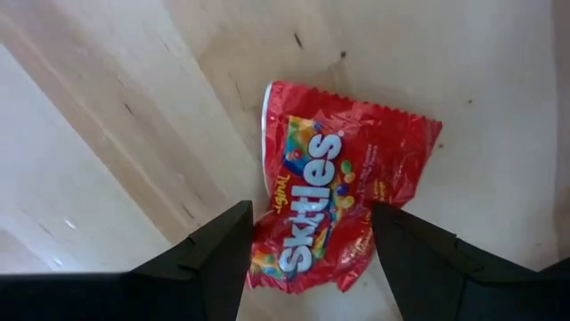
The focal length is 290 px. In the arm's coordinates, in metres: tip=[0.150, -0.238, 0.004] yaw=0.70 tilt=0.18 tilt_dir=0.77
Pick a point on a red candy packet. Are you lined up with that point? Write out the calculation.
Red candy packet: pixel (347, 147)
Going straight down, the gripper lands at: (314, 213)
Error right in the picture ≈ 0.011 m
Error up in the picture ≈ 0.026 m
Picture right, in the arm's axes = (cos(yaw), sin(yaw)) = (cos(0.70), sin(0.70)) = (0.765, 0.644)
Picture up, in the arm's axes = (-sin(yaw), cos(yaw)) = (-0.644, 0.765)
Move = error right × picture right + error up × picture up = 0.011 × (0.765, 0.644) + 0.026 × (-0.644, 0.765) = (-0.008, 0.027) m
Goal = tip + move = (0.150, -0.238) + (-0.008, 0.027) = (0.142, -0.211) m
Length of the move = √((-0.008)² + 0.027²) = 0.028 m
Lined up (within 0.02 m)? 0.028 ≥ 0.02, so no
